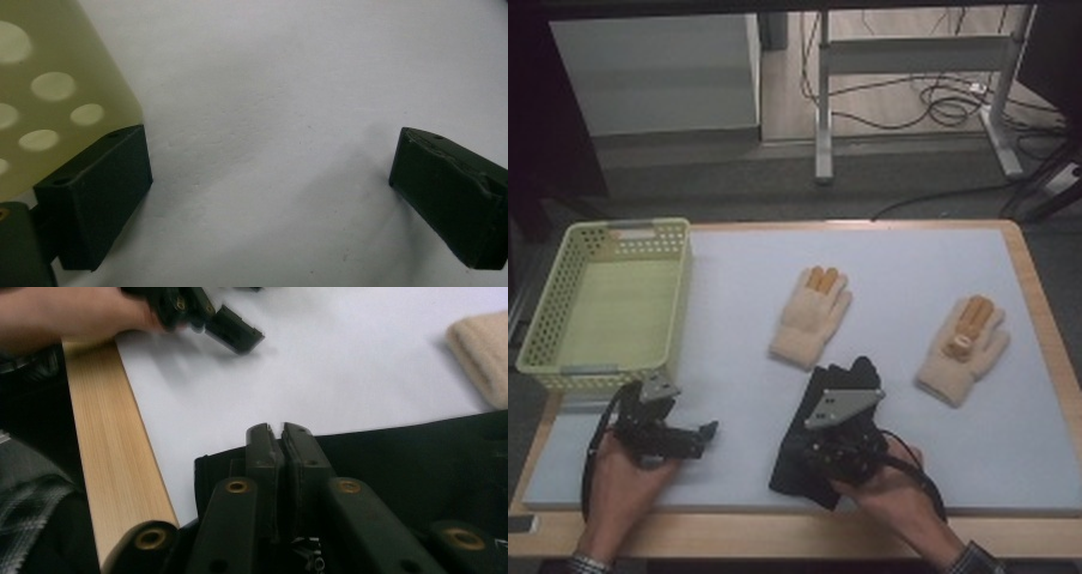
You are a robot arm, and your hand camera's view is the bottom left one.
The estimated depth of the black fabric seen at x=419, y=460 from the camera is 0.125 m.
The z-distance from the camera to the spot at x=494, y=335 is 0.167 m.
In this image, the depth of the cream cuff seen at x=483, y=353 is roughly 0.165 m.
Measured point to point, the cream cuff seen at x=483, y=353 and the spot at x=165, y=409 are 0.214 m apart.
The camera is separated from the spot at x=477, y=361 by 0.167 m.
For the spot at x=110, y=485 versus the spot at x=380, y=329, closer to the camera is the spot at x=110, y=485.
